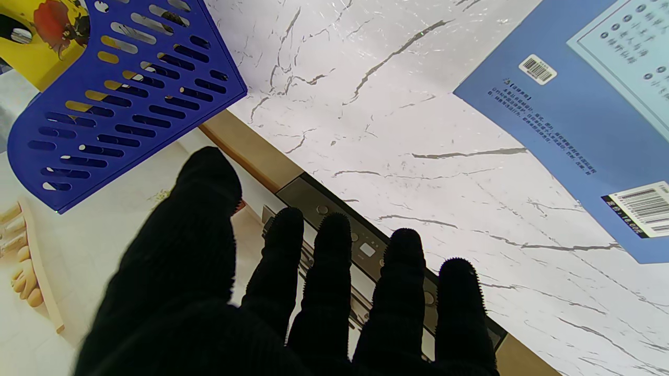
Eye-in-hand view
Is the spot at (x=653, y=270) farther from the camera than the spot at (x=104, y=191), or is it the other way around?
the spot at (x=104, y=191)
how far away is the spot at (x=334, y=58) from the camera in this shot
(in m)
0.253 m
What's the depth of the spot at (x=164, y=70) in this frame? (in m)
0.374 m
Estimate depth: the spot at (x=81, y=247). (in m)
0.659 m
